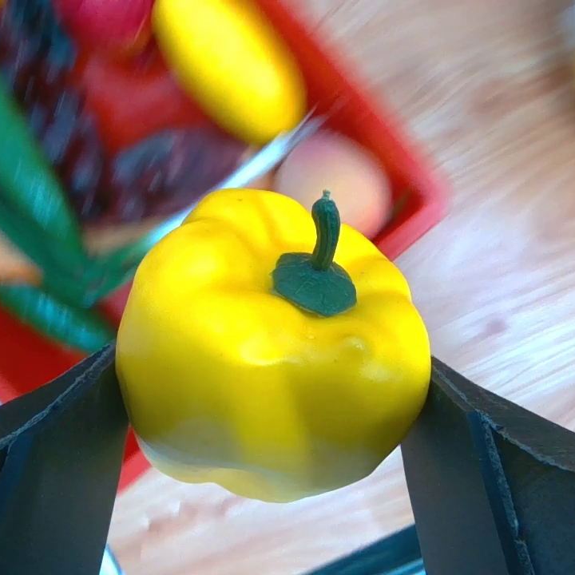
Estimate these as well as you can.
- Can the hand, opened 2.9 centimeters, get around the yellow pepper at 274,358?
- No.
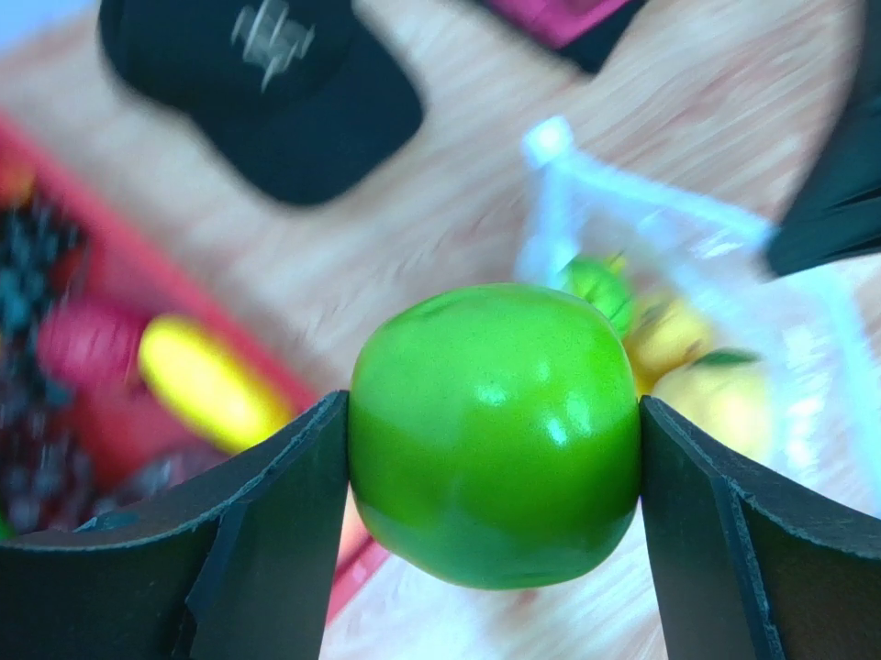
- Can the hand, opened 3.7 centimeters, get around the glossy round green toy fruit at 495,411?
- No.
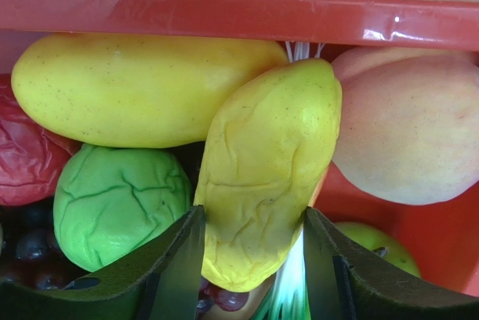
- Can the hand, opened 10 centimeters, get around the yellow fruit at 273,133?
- Yes.
